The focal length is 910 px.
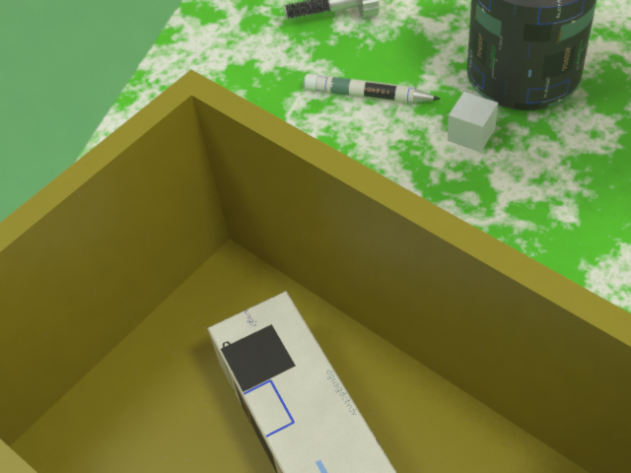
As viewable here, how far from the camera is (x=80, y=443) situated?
1.532 feet

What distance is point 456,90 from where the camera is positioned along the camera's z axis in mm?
603

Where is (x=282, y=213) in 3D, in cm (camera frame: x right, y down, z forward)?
(-1.7, -1.2, 46.8)

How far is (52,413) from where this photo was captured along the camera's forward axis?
0.479 m

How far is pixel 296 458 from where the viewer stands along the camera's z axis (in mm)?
412

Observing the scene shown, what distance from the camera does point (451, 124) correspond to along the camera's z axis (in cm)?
56.3

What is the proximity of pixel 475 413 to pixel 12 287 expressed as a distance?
0.232m

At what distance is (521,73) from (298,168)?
0.654 ft

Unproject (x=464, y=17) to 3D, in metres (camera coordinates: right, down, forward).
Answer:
(0.107, -0.157, 0.647)

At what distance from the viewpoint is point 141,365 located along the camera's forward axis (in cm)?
49.2

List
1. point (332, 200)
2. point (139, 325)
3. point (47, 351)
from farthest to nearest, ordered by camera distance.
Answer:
point (139, 325), point (47, 351), point (332, 200)

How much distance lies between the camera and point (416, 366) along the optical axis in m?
0.477

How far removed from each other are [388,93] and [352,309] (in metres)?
0.171

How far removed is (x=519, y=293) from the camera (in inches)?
14.53

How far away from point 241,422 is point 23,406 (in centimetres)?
11.0

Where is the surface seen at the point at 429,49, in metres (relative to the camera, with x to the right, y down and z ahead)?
(0.079, -0.130, 0.629)

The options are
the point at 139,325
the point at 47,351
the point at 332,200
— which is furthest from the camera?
the point at 139,325

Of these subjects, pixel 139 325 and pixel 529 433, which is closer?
pixel 529 433

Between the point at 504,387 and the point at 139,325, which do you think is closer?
the point at 504,387

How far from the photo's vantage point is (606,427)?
394mm

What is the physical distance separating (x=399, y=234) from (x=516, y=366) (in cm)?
8.1

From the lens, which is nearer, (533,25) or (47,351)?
(47,351)

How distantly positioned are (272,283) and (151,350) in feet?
0.251
